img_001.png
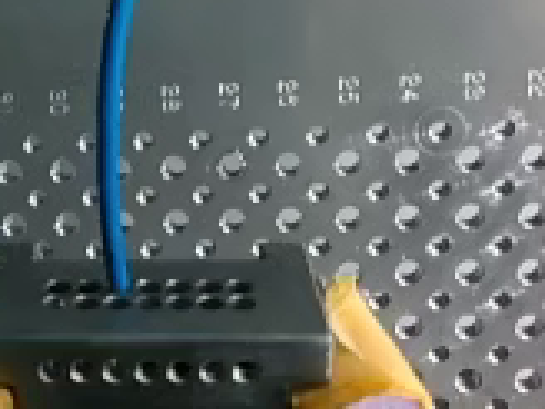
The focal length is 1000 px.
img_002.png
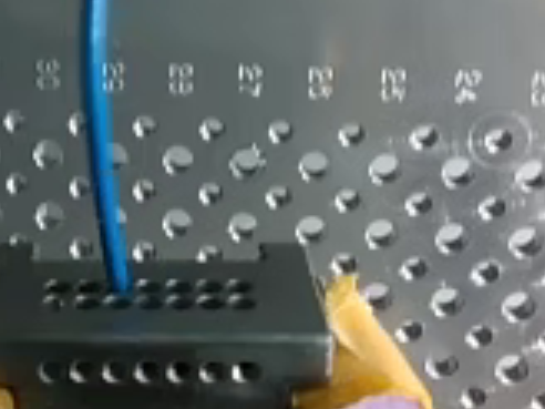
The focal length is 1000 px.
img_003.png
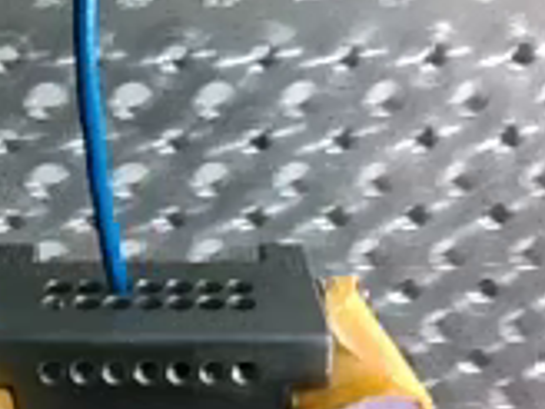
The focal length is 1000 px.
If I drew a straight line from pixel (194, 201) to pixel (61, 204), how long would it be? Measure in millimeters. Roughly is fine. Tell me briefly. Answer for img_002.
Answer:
Pixel (194, 201) and pixel (61, 204) sit about 41 mm from each other.
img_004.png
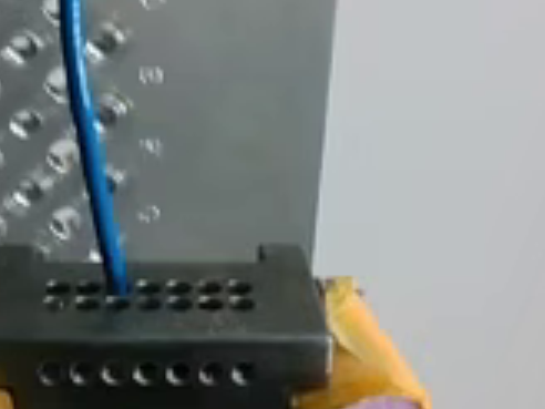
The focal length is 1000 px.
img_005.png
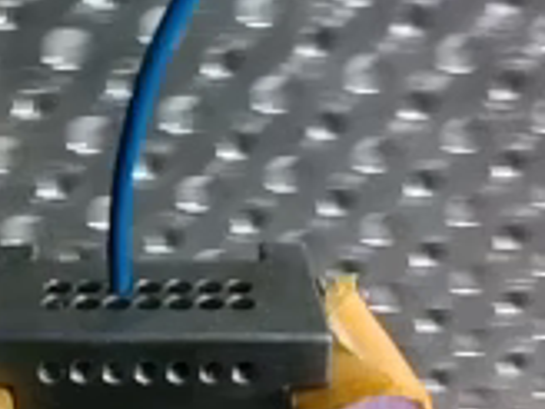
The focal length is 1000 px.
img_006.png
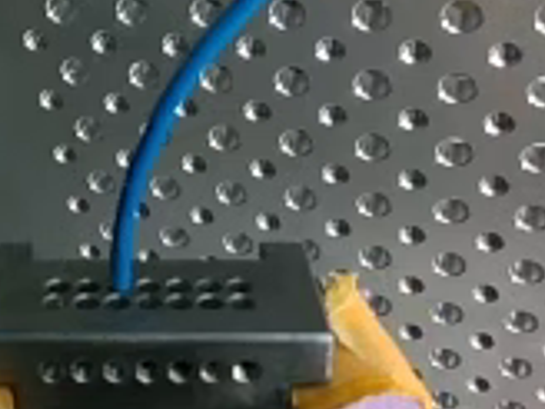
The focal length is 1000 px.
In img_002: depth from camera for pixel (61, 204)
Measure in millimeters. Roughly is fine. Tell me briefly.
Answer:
Pixel (61, 204) is at a depth of 302 mm.
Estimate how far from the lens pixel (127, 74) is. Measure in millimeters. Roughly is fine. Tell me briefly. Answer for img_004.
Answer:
The depth at pixel (127, 74) is 250 mm.
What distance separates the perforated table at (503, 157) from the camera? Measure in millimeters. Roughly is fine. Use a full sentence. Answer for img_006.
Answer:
Relative to the camera, the perforated table at (503, 157) sits at a depth of 264 mm.
